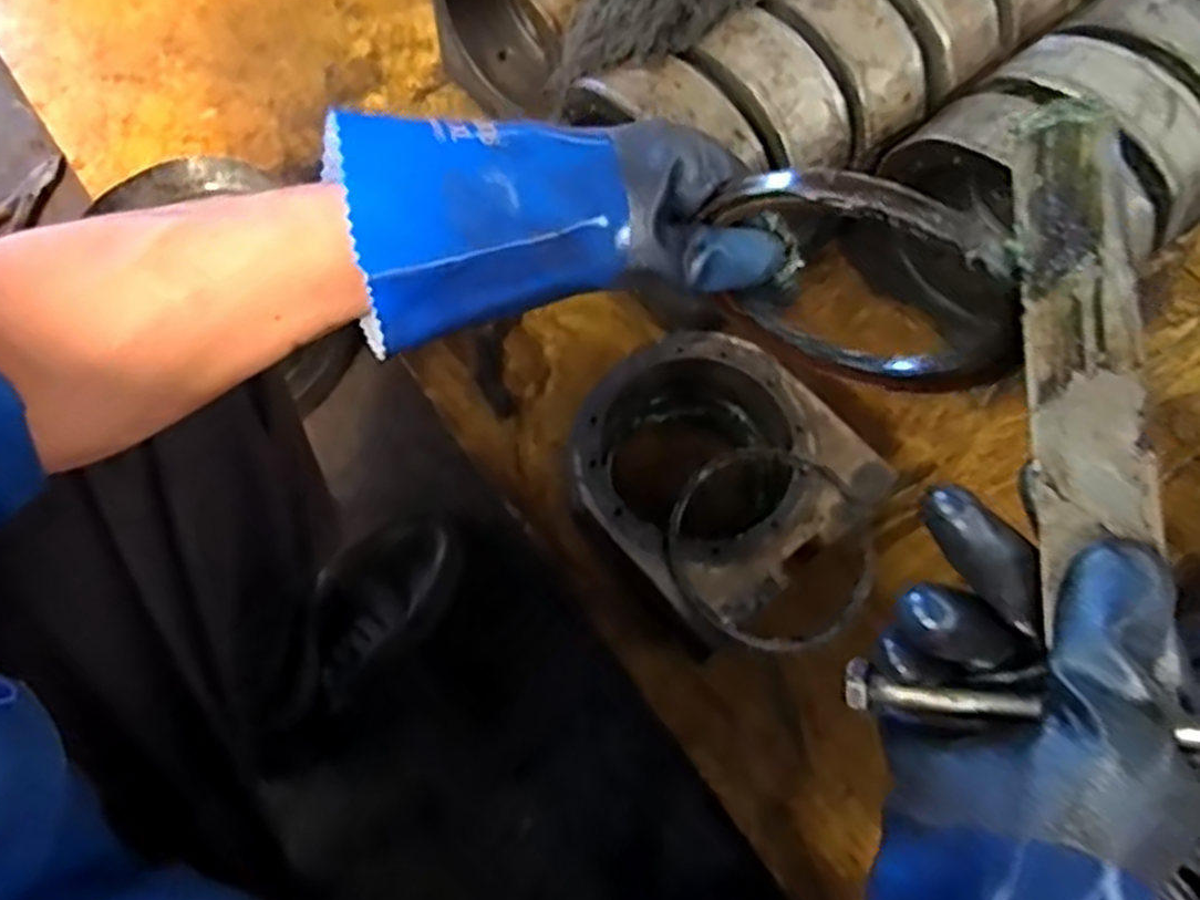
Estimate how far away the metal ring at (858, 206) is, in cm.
39.6
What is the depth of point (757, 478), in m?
0.755
